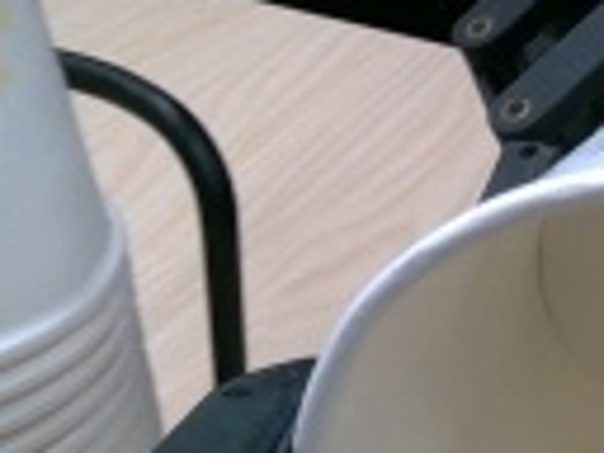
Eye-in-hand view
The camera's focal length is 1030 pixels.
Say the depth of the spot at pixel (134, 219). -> Roughly 41.4 centimetres
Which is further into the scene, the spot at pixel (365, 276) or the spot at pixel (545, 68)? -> The spot at pixel (365, 276)
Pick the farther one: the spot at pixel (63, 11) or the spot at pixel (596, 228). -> The spot at pixel (63, 11)
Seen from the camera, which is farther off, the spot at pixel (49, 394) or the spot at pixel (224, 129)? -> The spot at pixel (224, 129)
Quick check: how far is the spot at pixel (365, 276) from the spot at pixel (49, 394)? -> Roughly 22.5 centimetres
